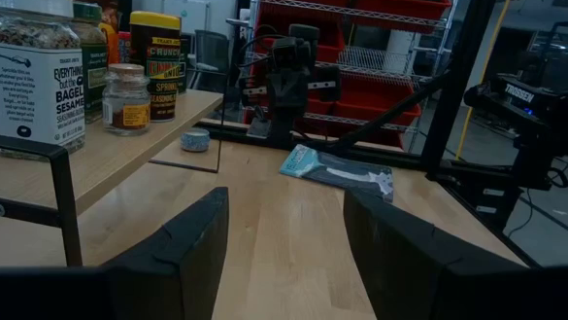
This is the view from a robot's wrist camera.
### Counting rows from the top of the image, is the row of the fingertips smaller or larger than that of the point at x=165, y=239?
smaller

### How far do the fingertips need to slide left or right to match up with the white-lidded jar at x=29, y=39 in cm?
left by 14.8 cm

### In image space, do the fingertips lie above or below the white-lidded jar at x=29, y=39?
below

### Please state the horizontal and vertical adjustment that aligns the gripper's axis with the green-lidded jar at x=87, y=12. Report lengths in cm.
left by 16.5 cm, up by 7.4 cm

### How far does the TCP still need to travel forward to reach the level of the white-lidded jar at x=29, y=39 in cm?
approximately 10.0 cm

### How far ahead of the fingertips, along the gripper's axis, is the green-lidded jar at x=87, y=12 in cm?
approximately 20.6 cm

